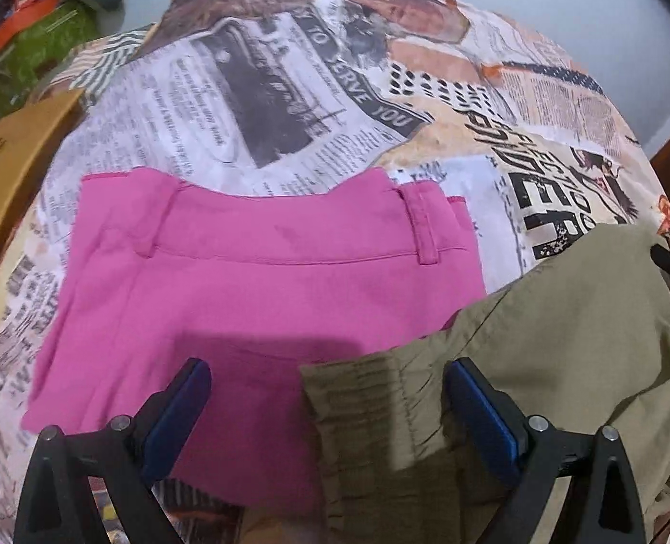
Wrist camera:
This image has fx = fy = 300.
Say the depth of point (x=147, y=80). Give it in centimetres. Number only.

17.6

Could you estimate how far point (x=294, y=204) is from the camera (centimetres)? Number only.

17.0

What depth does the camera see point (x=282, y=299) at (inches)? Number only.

5.3

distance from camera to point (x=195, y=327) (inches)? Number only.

4.8

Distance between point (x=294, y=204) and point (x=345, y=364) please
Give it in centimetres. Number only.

10.3

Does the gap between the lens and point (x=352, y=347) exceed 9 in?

no

